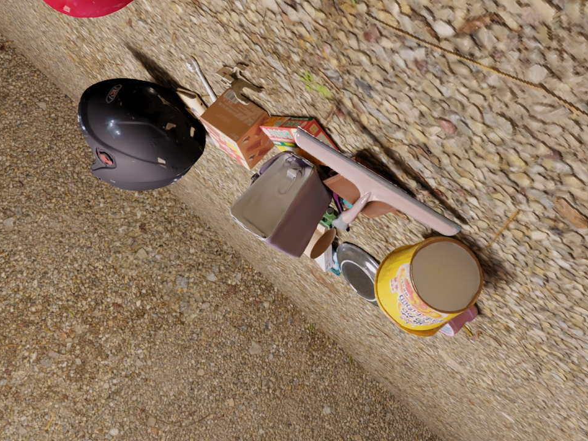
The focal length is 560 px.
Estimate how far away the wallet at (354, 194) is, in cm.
82.0
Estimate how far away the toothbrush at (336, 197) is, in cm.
97.7
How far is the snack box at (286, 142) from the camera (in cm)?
88.6
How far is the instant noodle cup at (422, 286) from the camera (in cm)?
81.1
